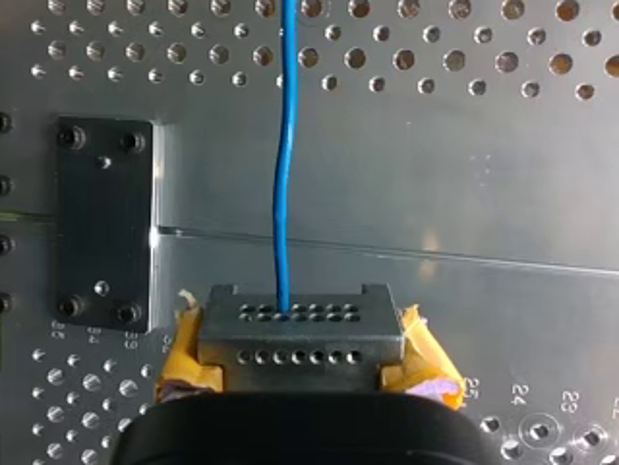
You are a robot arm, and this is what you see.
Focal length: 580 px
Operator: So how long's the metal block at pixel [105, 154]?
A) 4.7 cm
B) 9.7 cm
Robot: B
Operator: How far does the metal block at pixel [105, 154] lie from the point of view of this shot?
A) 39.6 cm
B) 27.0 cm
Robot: B
